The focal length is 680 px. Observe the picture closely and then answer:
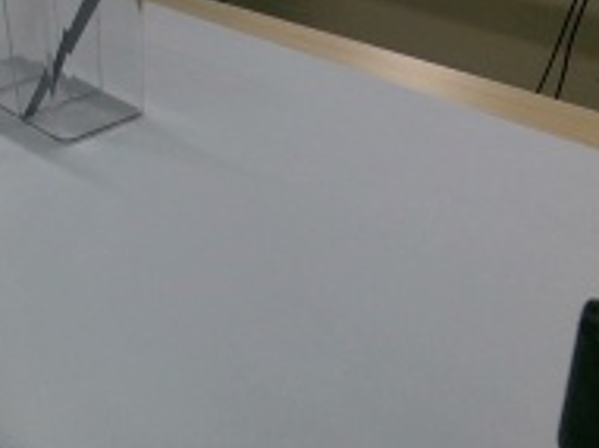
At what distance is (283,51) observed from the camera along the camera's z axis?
0.48 meters

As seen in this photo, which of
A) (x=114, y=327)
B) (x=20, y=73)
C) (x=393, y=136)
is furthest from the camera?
(x=393, y=136)

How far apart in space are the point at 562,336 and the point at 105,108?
0.801ft

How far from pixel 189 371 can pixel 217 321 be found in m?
0.03

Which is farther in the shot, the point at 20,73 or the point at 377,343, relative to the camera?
the point at 20,73

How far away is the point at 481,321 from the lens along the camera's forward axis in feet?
0.87

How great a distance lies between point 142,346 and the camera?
23.2 cm

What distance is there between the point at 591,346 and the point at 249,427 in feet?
0.46

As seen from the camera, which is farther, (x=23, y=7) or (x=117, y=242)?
(x=23, y=7)

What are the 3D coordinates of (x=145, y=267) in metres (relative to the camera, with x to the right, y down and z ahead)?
(-0.062, 0.018, 0.270)

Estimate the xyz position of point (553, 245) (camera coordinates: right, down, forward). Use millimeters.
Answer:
(104, 10, 313)

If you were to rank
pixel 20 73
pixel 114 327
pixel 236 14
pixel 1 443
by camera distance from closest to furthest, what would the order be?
pixel 1 443, pixel 114 327, pixel 20 73, pixel 236 14

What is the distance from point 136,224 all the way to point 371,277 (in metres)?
0.10

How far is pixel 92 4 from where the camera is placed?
0.33m

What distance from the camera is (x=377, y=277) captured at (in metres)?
0.28

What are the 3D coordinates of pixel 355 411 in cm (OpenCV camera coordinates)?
(1.7, 6.0, 22.0)

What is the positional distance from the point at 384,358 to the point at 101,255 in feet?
0.39

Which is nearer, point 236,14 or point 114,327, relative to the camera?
point 114,327

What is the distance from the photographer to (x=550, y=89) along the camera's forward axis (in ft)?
4.99

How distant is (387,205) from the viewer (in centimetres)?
32.8

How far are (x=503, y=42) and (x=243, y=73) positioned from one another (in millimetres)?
1197

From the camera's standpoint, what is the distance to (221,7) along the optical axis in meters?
0.62

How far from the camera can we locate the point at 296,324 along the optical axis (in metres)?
0.25
